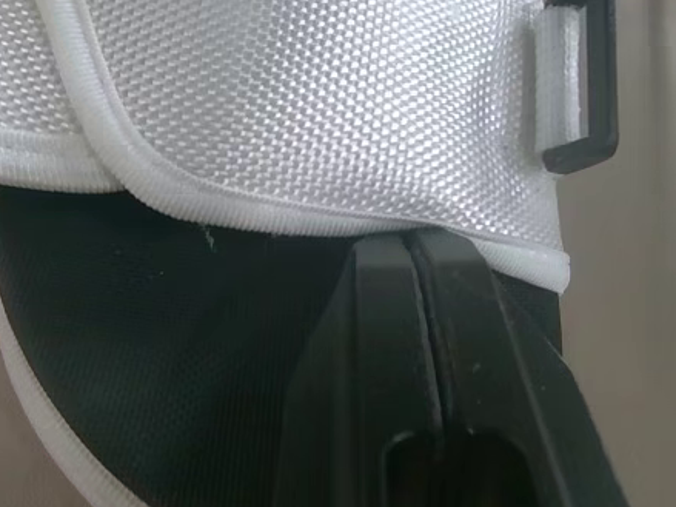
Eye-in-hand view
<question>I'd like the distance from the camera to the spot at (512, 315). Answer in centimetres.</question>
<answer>6.9 centimetres</answer>
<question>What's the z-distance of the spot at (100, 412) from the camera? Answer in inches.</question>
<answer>3.4 inches</answer>
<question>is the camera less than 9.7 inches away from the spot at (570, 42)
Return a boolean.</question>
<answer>true</answer>
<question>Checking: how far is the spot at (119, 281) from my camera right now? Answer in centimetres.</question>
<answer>8.9 centimetres</answer>
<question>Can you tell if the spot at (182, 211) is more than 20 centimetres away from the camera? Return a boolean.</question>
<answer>false</answer>
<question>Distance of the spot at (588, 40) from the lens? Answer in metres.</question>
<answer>0.101 metres</answer>
